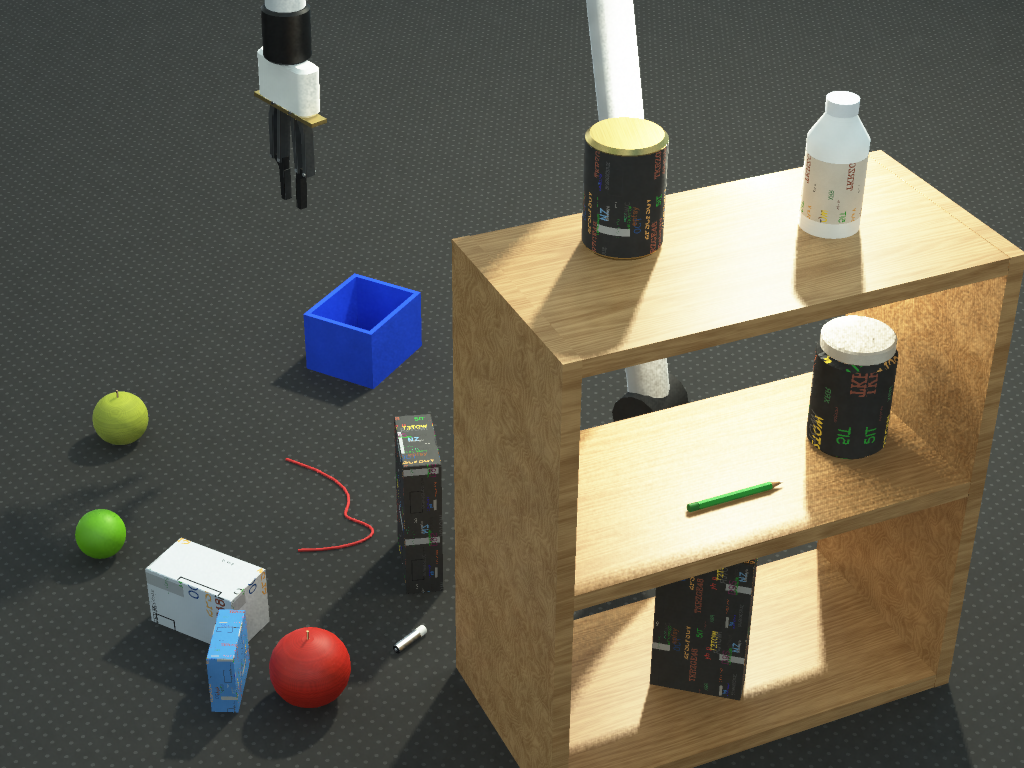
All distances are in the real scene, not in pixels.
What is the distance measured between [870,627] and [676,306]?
0.583 m

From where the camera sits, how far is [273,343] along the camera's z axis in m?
2.516

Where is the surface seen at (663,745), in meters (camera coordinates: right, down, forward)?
(0.152, 0.362, 1.849)

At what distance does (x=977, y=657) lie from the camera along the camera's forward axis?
6.532ft

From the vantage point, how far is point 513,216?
2.831m

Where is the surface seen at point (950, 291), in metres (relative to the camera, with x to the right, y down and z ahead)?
(0.419, -0.088, 1.765)

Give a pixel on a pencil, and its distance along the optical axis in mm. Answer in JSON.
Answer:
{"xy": [731, 496], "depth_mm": 1771}

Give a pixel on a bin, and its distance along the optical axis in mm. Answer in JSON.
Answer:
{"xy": [359, 346], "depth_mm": 2397}

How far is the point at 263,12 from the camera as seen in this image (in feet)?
6.854

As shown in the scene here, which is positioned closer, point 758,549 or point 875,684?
point 758,549

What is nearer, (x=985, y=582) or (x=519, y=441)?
(x=519, y=441)

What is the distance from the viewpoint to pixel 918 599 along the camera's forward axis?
194.1 centimetres

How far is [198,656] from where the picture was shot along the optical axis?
6.501ft

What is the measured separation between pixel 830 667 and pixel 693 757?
202 millimetres

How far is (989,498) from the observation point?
2.233 meters

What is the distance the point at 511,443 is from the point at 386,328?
0.775m

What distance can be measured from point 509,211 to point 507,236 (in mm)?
1157

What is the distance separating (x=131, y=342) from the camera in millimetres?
2515
